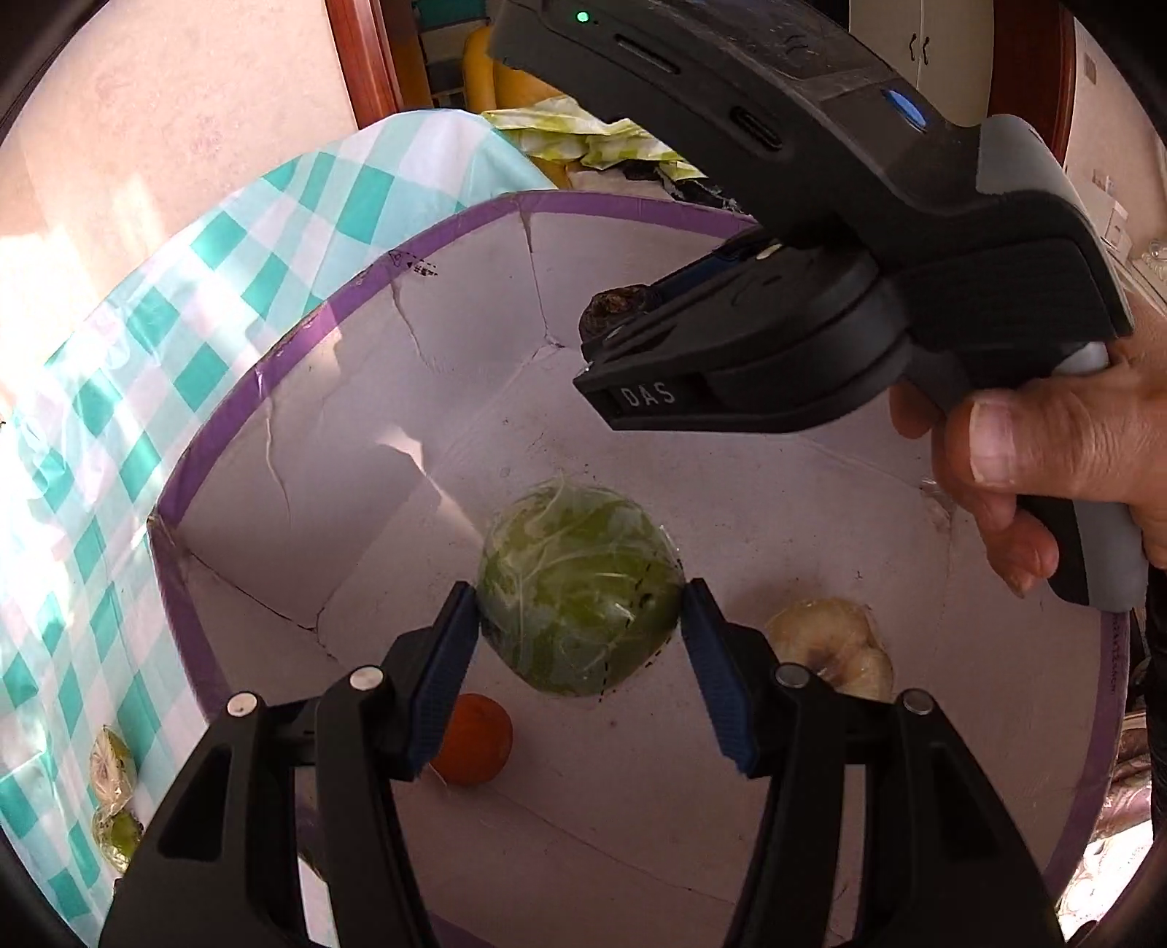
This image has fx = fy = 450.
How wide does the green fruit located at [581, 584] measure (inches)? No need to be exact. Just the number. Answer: 2
